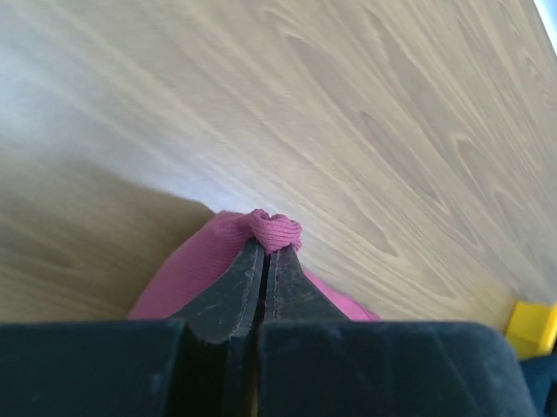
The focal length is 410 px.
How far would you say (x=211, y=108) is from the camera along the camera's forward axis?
27.6 cm

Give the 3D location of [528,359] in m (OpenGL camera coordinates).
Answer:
(0.318, -0.192, -0.505)

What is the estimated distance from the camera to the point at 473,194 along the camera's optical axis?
1.572ft

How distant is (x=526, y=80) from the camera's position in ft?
1.701

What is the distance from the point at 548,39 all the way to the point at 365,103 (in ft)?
1.213

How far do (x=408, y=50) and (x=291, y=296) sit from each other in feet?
1.174

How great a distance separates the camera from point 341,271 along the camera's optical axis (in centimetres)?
36.7

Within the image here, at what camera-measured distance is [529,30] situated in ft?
1.659

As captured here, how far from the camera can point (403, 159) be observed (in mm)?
396

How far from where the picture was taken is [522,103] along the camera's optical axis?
51.9 cm

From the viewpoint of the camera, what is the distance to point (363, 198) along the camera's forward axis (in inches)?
14.66

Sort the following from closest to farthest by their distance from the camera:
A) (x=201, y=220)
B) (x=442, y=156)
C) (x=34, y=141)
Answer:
(x=34, y=141)
(x=201, y=220)
(x=442, y=156)

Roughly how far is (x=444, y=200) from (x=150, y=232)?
324 millimetres

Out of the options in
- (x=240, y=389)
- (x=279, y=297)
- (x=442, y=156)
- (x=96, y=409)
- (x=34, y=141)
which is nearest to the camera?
(x=96, y=409)

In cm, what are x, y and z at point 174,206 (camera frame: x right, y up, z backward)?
(-6.9, 0.1, -27.1)

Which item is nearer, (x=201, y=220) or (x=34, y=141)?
(x=34, y=141)

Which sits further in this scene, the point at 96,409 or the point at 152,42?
the point at 152,42

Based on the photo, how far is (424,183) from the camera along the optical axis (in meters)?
0.422

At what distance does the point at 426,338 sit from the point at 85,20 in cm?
25.6

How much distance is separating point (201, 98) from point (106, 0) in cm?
7.7

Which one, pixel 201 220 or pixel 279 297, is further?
pixel 201 220

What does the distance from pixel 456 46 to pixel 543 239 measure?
36.0 cm

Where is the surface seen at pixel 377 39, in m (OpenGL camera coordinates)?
(0.088, 0.150, -0.356)
